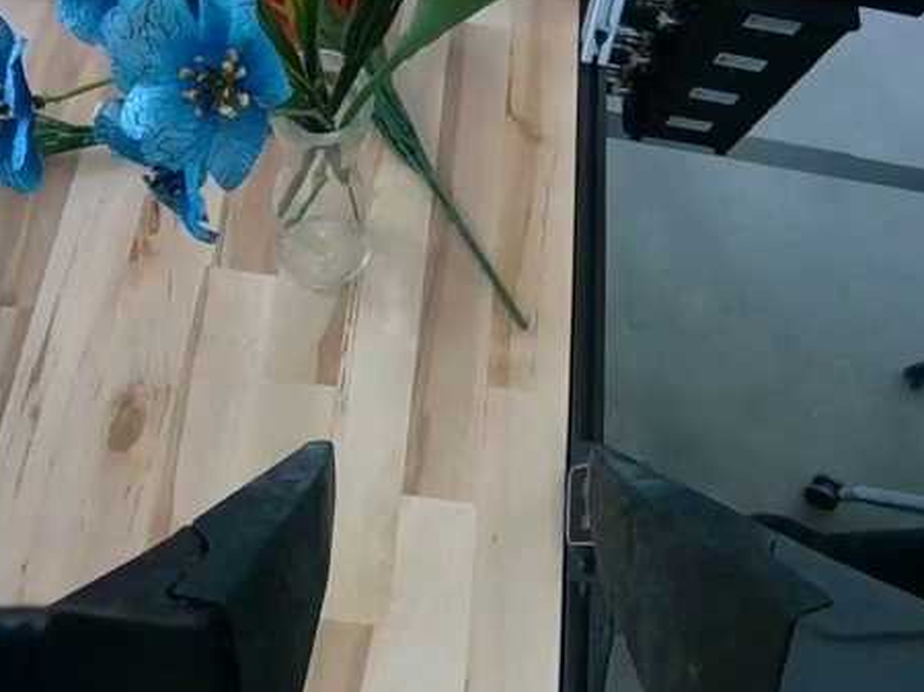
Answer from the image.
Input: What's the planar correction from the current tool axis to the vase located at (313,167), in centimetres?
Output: Left 5.7 centimetres, then up 3.6 centimetres.
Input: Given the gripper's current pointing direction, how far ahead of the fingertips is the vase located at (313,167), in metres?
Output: Approximately 0.230 metres.
